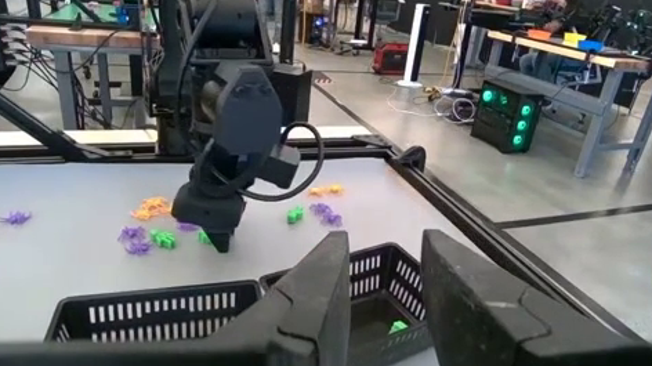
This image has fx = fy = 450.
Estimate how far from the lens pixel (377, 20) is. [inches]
204.9 inches

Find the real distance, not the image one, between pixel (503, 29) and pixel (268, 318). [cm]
386.9 centimetres

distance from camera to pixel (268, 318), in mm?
65 millimetres

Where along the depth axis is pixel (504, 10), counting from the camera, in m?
3.494 metres

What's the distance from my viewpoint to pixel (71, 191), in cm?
62.0 centimetres

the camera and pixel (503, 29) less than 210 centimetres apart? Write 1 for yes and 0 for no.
0

